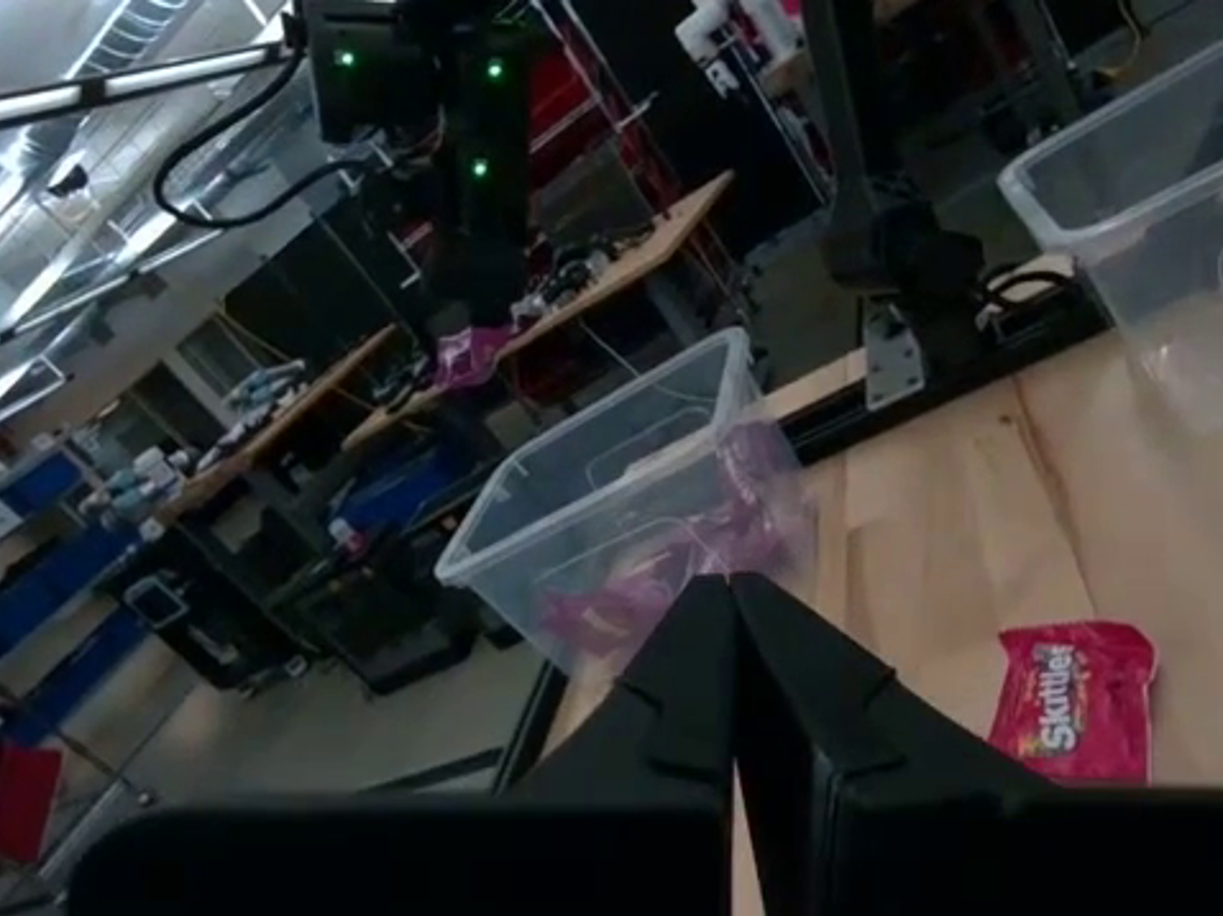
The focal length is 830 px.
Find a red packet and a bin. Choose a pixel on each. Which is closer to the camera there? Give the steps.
Red packet: pixel (1075, 704), depth ≈ 36.5 cm
Bin: pixel (648, 497), depth ≈ 53.3 cm
Depths: 36.5 < 53.3
Answer: red packet
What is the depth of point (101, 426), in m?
4.562
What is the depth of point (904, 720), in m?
0.066
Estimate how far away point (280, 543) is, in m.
3.823
